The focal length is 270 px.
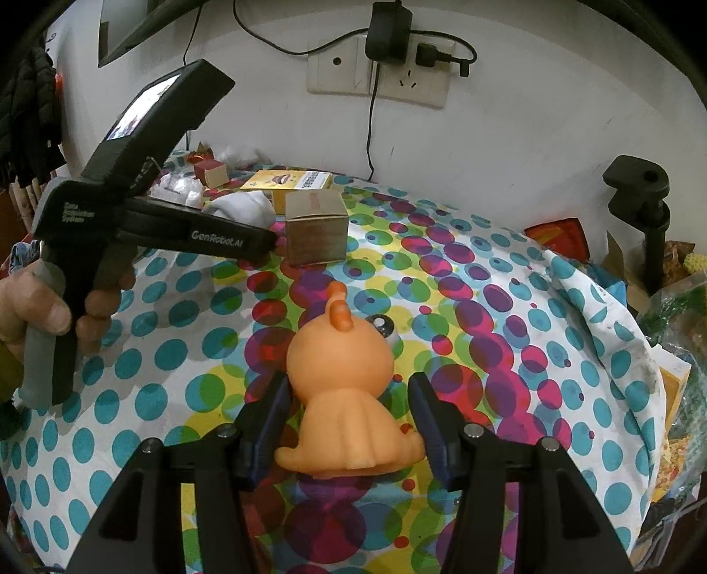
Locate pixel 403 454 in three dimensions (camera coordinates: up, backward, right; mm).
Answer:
(-49, -78, 18)

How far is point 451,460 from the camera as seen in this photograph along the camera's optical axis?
0.066 meters

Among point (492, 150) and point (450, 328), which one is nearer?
point (450, 328)

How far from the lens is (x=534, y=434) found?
11.7 cm

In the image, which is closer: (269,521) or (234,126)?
(269,521)

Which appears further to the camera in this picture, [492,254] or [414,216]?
[414,216]

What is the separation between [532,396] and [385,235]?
0.178 meters

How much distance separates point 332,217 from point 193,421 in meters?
0.151

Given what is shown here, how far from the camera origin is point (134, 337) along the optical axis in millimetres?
146

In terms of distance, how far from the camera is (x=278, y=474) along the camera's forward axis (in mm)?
104

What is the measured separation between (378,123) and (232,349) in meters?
0.285

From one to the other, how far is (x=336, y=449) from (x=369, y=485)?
1.98 inches

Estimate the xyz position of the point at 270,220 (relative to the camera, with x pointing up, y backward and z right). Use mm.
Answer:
(65, -196, -60)

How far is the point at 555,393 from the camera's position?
0.441 ft

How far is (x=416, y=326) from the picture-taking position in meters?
0.170

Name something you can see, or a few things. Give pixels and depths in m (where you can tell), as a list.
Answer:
- black clamp stand [640,217]
- orange rubber toy [342,388]: 0.090 m

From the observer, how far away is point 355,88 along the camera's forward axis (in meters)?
0.239

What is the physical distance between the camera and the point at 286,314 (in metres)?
0.171
